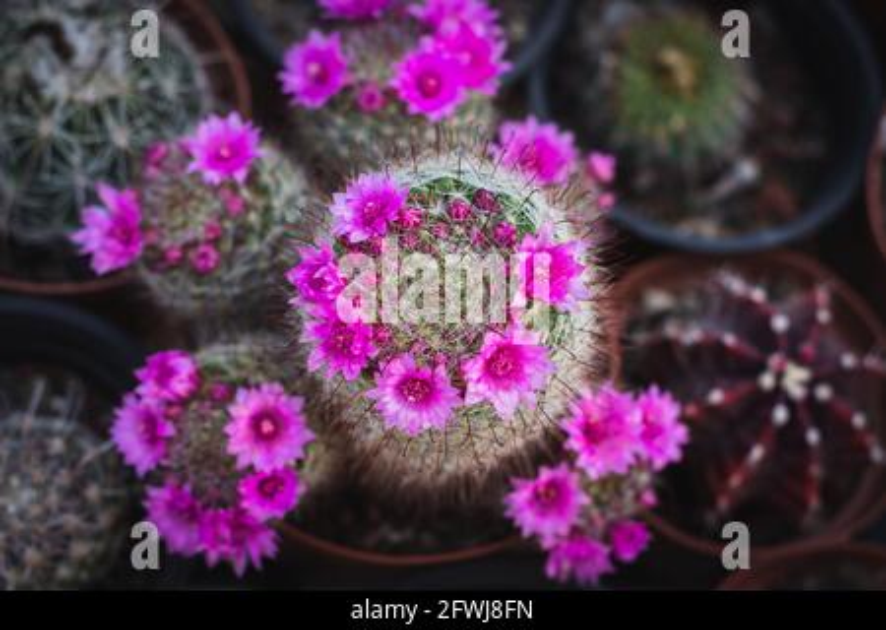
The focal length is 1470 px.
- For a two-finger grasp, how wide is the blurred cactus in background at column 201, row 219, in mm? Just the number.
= 49
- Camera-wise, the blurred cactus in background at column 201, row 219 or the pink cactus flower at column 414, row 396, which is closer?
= pink cactus flower
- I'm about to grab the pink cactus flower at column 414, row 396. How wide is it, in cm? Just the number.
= 1.5
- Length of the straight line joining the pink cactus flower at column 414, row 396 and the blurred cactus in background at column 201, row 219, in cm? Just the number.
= 7.3
